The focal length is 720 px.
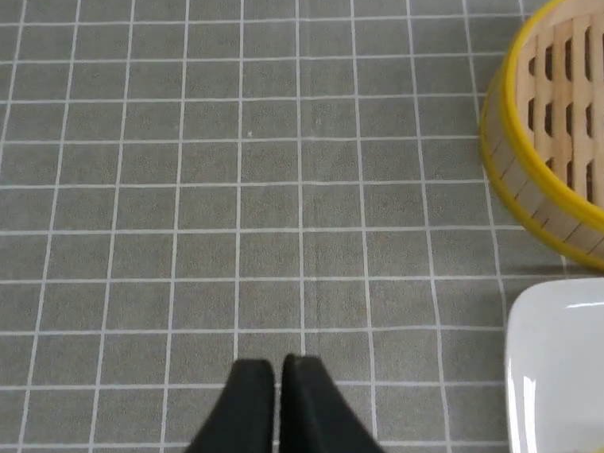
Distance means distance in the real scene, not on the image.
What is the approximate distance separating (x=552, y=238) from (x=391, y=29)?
22.9 centimetres

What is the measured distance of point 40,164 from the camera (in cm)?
57.4

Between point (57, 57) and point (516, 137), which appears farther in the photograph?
point (57, 57)

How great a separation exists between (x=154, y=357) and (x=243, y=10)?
32.2 centimetres

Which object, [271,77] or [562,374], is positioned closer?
[562,374]

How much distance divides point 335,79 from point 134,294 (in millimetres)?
249

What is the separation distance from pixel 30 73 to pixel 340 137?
27.5 cm

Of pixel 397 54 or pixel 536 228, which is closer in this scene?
pixel 536 228

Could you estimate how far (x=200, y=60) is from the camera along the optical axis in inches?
24.41

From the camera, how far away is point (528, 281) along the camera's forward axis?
546 mm

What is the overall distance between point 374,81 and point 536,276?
0.206 meters

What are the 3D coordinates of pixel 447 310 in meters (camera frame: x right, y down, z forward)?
(0.105, 0.061, 0.535)

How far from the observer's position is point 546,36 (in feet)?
1.979

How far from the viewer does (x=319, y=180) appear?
1.887 feet

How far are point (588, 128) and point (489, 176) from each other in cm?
8.3

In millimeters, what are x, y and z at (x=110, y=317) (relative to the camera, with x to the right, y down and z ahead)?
(-142, 68, 524)

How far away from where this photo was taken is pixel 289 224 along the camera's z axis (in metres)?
0.559

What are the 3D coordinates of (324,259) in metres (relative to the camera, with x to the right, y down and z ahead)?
(0.017, 0.025, 0.547)

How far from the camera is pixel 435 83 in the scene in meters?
0.616

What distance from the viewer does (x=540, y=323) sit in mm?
518

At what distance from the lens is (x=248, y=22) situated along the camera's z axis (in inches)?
25.12
